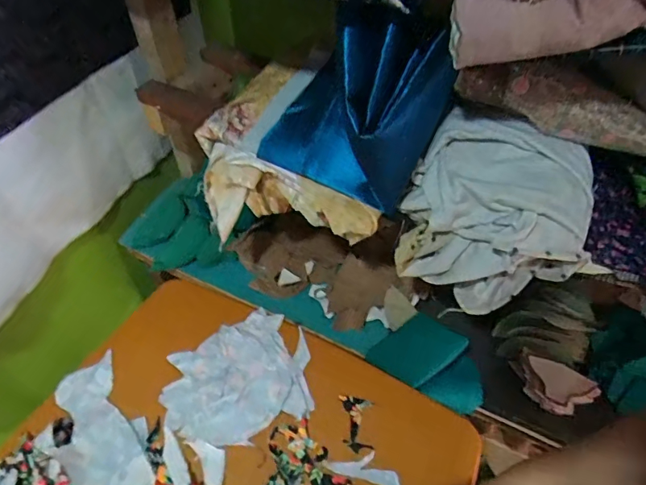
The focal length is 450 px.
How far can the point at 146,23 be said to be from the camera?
26.77 inches

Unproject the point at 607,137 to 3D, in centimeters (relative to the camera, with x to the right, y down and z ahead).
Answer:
(28.3, -10.5, 45.3)

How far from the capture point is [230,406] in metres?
0.53

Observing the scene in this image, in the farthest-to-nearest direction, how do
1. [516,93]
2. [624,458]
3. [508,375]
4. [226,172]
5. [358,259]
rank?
[358,259] > [508,375] > [226,172] > [516,93] > [624,458]

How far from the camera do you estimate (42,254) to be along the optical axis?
74.9cm

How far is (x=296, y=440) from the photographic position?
1.682 ft

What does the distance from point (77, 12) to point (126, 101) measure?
0.16 meters

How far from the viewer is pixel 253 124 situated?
1.820 feet

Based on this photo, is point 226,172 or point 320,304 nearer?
point 226,172

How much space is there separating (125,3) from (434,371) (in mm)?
683

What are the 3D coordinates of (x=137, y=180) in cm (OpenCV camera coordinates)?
(-36.4, -12.2, 88.2)

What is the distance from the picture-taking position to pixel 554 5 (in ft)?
1.10

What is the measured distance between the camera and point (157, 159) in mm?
901

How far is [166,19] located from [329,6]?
38.3cm

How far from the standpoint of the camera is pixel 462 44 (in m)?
0.35

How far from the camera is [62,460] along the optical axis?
1.543 ft

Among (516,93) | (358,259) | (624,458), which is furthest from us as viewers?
(358,259)

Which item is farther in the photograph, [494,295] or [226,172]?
[226,172]

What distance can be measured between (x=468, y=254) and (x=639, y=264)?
16.2 cm

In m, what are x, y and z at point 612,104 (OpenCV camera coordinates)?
(0.278, -0.133, 0.437)

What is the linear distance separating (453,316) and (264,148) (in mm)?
394

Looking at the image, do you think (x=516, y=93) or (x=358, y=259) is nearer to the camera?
(x=516, y=93)

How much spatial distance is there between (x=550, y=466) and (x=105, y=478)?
1.406 ft
